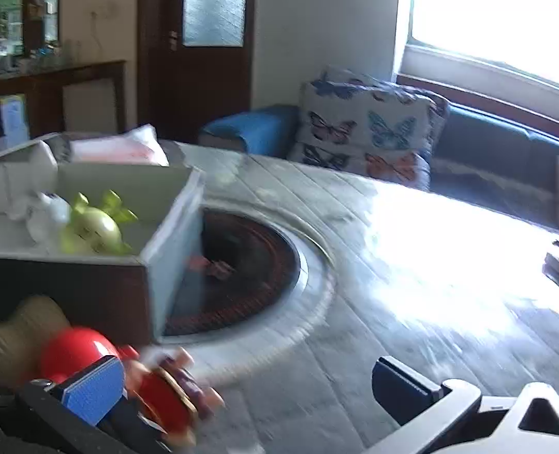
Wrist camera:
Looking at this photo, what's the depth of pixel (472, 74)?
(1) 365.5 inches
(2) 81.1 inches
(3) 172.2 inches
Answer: 2
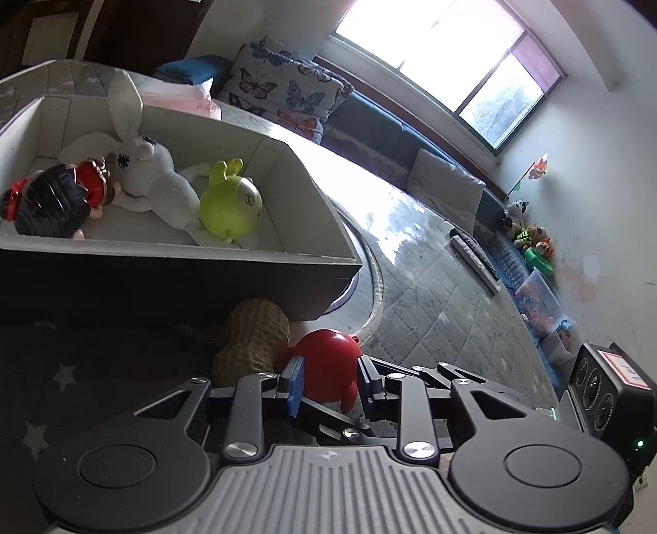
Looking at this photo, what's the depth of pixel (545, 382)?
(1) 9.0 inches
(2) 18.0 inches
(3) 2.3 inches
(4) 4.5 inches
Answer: 2
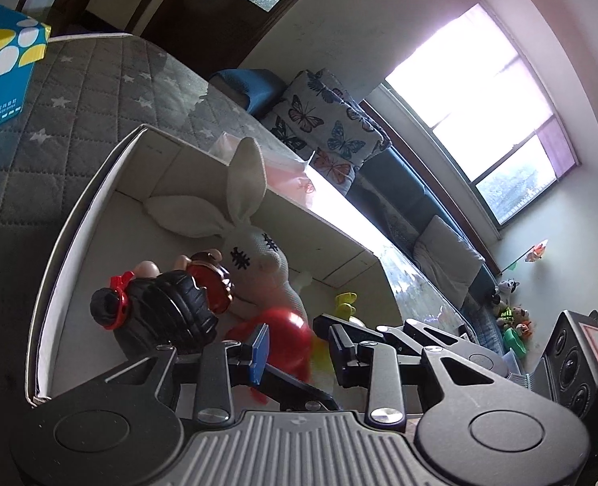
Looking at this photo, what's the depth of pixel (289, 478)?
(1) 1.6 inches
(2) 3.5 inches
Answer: 1
